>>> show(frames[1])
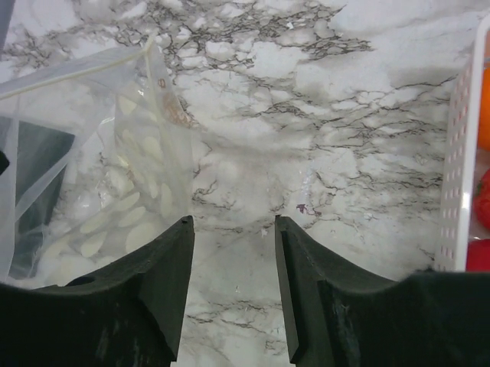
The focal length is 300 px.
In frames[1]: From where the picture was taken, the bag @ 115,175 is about 37 cm away.
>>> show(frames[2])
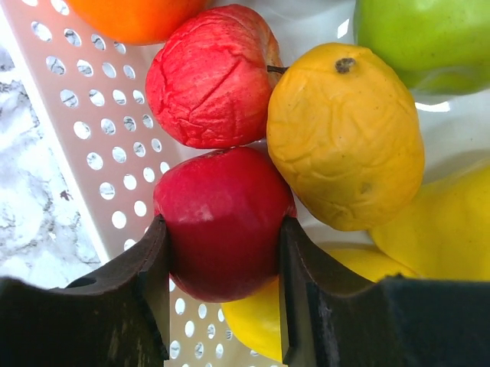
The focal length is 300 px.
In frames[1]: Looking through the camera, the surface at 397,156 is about 27 cm away.
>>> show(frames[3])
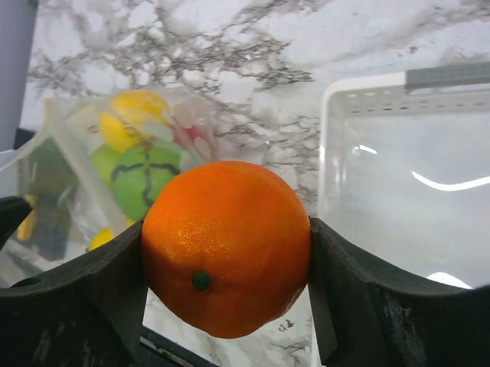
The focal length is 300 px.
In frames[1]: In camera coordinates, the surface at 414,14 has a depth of 28 cm.
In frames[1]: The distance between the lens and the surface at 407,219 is 27 cm.
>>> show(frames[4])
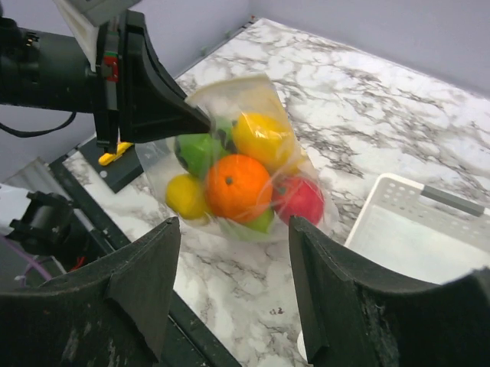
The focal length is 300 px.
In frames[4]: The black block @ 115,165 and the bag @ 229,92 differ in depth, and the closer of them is the bag.
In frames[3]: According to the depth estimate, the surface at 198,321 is 10 cm from the camera.
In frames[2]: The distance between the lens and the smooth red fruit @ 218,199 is 12 cm.
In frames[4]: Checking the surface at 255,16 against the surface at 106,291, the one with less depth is the surface at 106,291.
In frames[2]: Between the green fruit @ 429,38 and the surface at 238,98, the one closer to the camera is the green fruit @ 429,38.
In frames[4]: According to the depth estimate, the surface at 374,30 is 71 cm from the camera.
